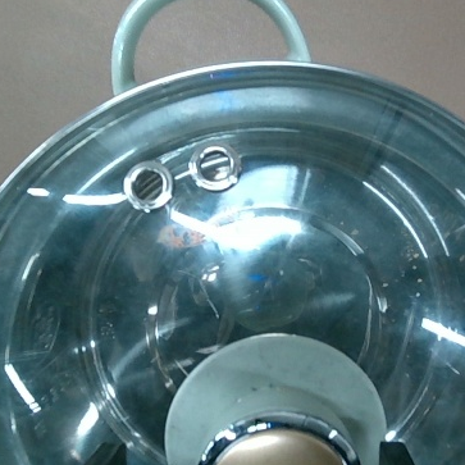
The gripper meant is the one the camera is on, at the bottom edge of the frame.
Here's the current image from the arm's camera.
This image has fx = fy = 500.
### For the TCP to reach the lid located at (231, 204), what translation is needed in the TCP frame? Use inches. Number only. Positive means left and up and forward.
(+0.4, +3.4, +1.7)

